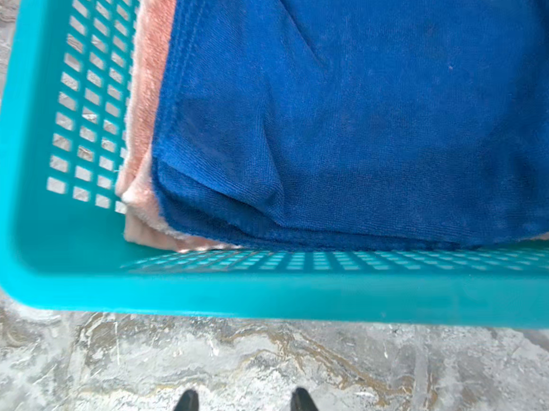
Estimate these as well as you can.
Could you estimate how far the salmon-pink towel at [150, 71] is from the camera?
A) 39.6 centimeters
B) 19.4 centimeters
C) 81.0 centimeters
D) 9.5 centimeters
B
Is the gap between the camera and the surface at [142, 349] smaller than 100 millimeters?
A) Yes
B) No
B
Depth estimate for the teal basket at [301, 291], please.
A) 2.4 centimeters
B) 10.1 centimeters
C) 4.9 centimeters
B
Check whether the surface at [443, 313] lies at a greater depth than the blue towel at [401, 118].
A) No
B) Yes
A
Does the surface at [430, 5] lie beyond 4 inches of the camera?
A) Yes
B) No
A
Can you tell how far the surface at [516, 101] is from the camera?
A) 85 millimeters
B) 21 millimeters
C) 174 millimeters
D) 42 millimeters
C
